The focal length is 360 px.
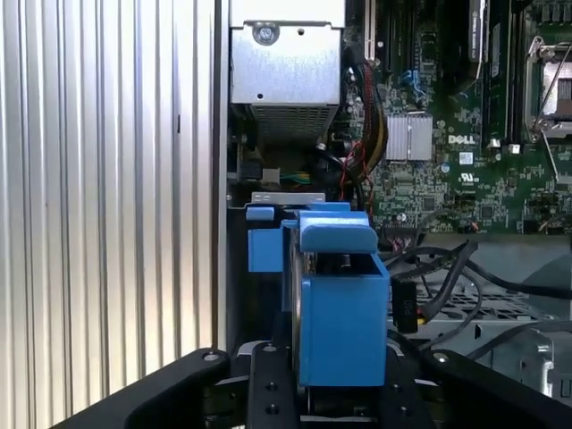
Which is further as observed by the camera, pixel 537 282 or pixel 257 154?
pixel 537 282

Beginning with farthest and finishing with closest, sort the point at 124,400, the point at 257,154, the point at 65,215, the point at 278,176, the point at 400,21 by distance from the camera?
1. the point at 65,215
2. the point at 400,21
3. the point at 278,176
4. the point at 257,154
5. the point at 124,400

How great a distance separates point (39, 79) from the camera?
0.361 metres

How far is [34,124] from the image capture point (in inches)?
14.26

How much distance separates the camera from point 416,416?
0.266ft

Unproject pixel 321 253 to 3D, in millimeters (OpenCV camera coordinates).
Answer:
(9, 9, 93)

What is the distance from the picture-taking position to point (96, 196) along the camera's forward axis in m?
0.365

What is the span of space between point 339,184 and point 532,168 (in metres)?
0.211

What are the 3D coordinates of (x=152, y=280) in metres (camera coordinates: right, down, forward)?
(-0.139, 0.064, 0.369)

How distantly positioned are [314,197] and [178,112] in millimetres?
225

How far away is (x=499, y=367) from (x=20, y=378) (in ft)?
1.493

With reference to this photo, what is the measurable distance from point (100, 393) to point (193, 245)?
0.185 m

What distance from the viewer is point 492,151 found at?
1.143 ft

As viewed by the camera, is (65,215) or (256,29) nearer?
(256,29)

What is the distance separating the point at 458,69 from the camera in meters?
0.290

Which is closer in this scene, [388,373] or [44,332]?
[388,373]

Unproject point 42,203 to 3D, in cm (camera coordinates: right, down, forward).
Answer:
(-25.3, -1.7, 36.4)

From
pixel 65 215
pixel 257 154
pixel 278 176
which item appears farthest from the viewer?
pixel 65 215

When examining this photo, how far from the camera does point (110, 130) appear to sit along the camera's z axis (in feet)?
1.192

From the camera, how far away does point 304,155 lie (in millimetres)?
327

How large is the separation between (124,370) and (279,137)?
11.41 inches

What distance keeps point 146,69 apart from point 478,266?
395mm

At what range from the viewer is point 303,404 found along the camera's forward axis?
0.315 ft
